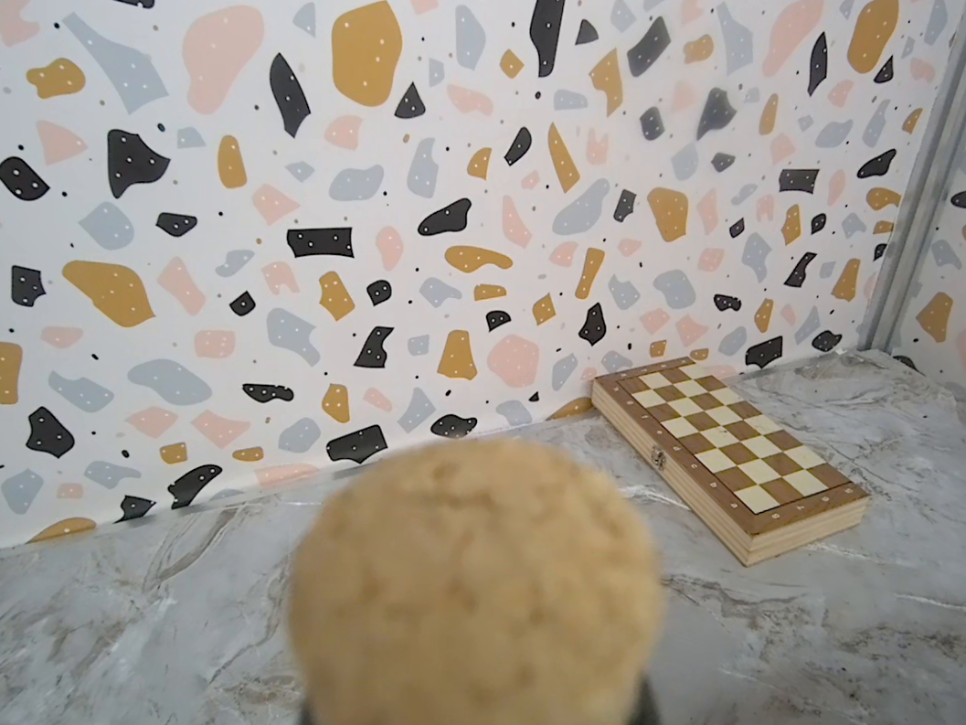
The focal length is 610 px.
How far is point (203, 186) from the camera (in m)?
0.458
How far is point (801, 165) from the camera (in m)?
0.648
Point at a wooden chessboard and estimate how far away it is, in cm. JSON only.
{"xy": [769, 495], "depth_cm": 50.4}
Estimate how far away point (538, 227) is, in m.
0.574
